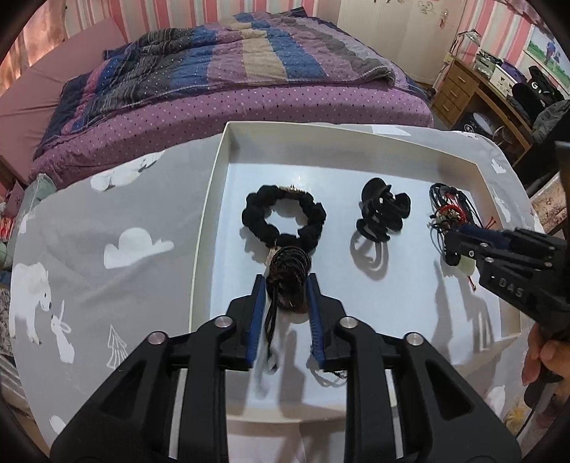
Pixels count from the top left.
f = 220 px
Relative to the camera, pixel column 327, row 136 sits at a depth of 202 millimetres.
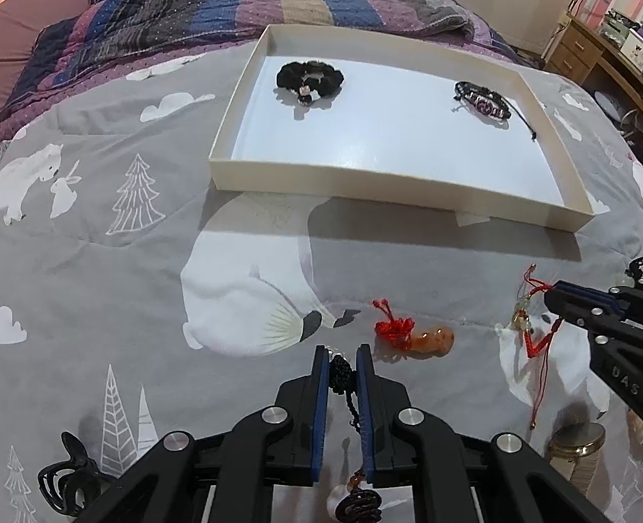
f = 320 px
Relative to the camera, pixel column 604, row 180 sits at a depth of 284 millimetres.
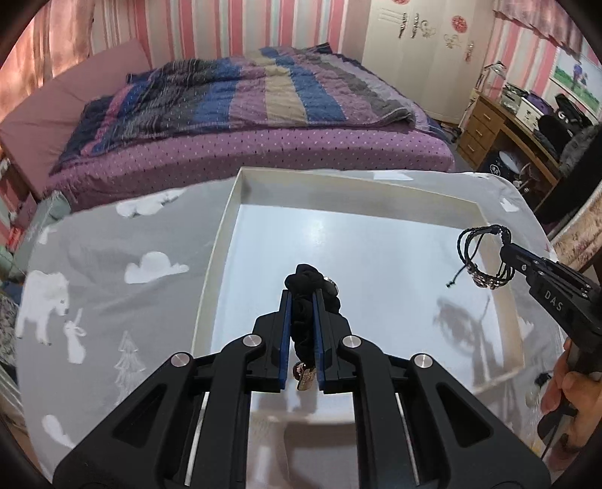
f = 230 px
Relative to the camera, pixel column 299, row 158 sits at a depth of 866 millimetres.
